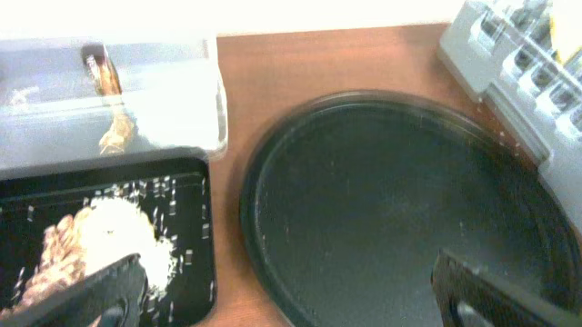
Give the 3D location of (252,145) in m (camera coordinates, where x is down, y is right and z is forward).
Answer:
(-0.025, -0.052, 0.395)

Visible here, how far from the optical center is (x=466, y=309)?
81 mm

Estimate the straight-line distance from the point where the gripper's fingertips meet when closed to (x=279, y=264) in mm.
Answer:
217

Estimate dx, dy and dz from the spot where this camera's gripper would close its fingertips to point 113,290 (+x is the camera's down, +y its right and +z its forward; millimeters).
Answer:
(0, -47, -17)

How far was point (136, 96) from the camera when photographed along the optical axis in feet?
0.96

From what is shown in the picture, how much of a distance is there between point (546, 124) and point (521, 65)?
95 millimetres

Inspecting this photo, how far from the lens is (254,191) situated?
341 mm

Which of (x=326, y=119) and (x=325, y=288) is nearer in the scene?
(x=325, y=288)

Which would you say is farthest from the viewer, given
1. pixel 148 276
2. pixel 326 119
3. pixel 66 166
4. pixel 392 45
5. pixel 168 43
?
pixel 392 45

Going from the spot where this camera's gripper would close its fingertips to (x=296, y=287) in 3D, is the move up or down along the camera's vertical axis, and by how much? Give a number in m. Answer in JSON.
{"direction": "down", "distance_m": 0.087}

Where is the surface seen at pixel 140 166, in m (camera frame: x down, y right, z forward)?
(0.002, -0.173, 0.337)

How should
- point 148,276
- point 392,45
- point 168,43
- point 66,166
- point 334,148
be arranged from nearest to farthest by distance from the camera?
point 148,276 → point 66,166 → point 334,148 → point 168,43 → point 392,45

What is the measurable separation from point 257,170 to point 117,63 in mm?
307

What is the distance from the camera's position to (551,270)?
31.0 centimetres

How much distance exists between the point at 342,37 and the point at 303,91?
18.1cm

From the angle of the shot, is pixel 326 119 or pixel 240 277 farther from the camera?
pixel 326 119

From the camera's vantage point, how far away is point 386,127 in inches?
16.66

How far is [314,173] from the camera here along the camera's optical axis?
0.37 metres

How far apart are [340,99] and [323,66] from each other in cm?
10.8

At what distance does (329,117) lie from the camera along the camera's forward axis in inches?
16.86

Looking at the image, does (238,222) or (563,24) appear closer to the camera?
(238,222)

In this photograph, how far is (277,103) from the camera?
1.473ft

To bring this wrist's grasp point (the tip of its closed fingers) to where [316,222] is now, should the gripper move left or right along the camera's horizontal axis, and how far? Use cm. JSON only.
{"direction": "right", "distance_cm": 2.9}

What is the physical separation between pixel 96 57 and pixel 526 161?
60.2 centimetres

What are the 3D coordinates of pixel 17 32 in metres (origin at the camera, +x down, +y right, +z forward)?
(-0.192, -0.397, 0.425)

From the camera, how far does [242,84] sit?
471 millimetres

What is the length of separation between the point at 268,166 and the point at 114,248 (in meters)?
0.19
